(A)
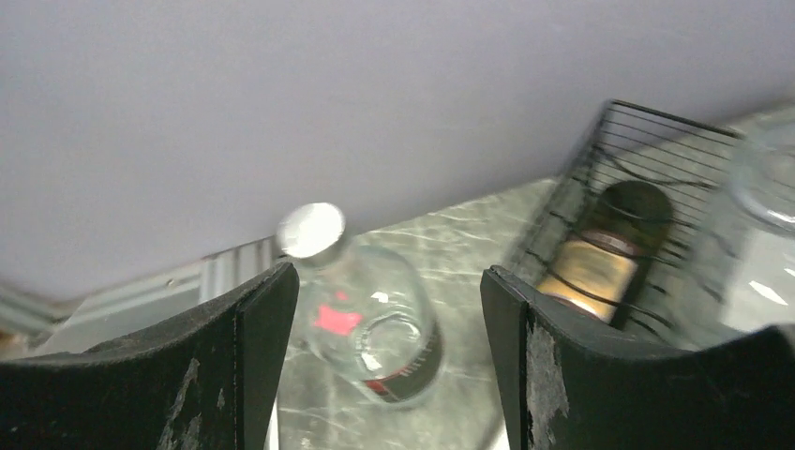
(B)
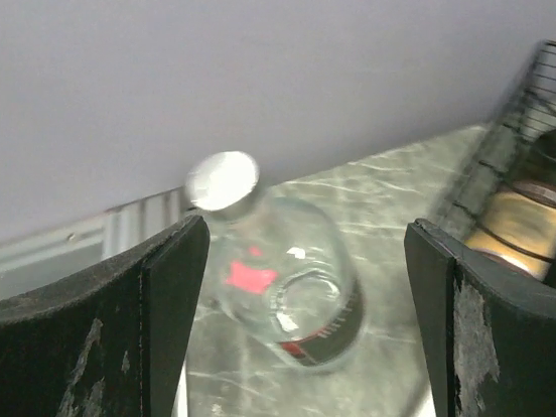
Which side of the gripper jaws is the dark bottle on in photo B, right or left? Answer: Right.
